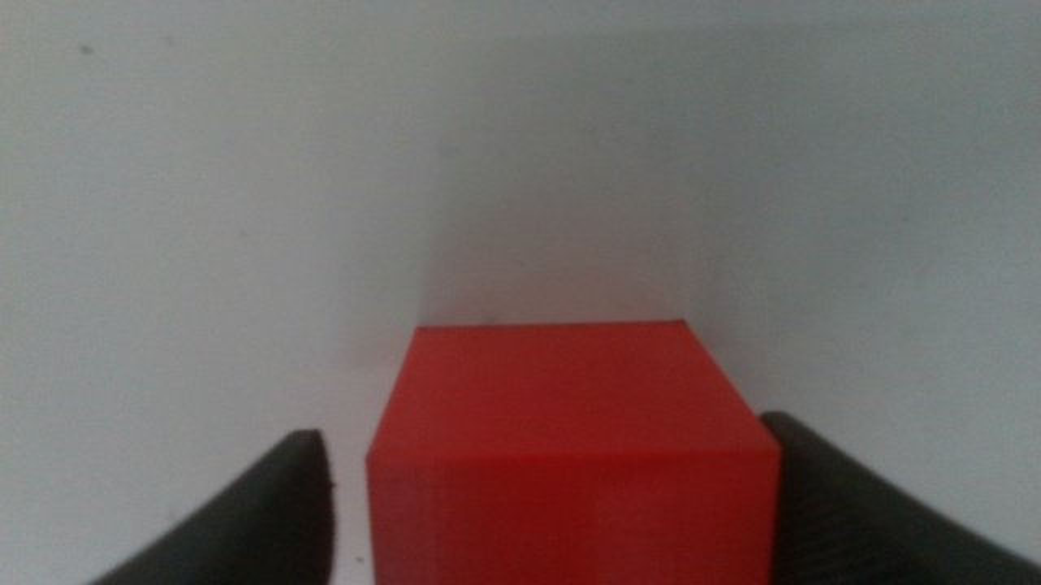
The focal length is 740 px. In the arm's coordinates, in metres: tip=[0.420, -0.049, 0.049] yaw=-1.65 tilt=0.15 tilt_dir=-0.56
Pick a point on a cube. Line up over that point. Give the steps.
Cube: pixel (570, 447)
Going straight down, the gripper lands at: (544, 484)
Gap right in the image ≈ 0.001 m
Gap up in the image ≈ 0.017 m
Image right, in the arm's axes = (cos(yaw), sin(yaw)) = (cos(-1.65), sin(-1.65)) = (-0.079, -0.997)
Image up, in the arm's axes = (-sin(yaw), cos(yaw)) = (0.997, -0.079)
Move = gap right × image right + gap up × image up = 0.001 × (-0.079, -0.997) + 0.017 × (0.997, -0.079) = (0.017, -0.002) m
Goal = tip + move = (0.420, -0.049) + (0.017, -0.002) = (0.437, -0.051) m
Length of the move = √(0.017² + (-0.002)²) = 0.017 m
Lined up before moving (within 0.02 m)? 0.017 < 0.02, so yes
